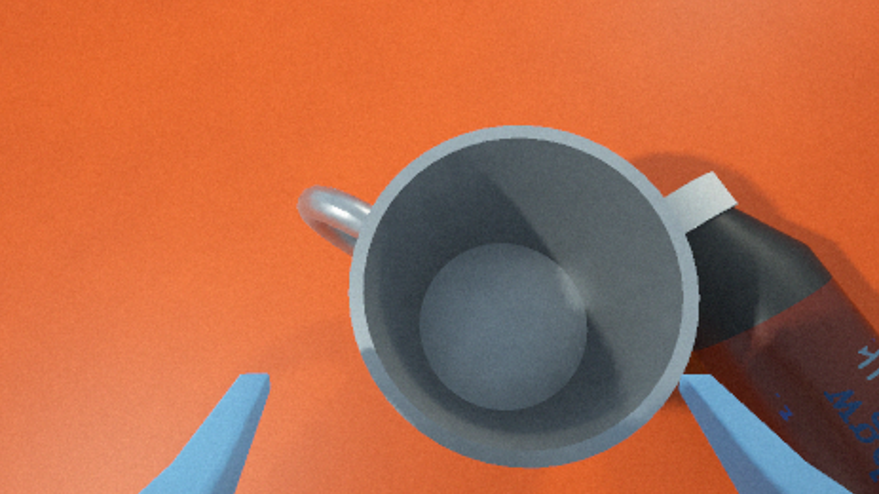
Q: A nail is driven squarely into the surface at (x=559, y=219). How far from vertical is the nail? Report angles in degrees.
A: 85 degrees
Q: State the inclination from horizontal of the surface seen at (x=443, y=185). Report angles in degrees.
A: 88 degrees
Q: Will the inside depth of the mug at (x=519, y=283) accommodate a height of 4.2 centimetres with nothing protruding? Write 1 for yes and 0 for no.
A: 1
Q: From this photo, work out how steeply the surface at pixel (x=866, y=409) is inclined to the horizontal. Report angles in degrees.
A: 6 degrees
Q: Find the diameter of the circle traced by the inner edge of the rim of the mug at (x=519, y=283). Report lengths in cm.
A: 7.3 centimetres
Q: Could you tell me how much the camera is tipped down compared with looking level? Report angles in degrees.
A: 76 degrees
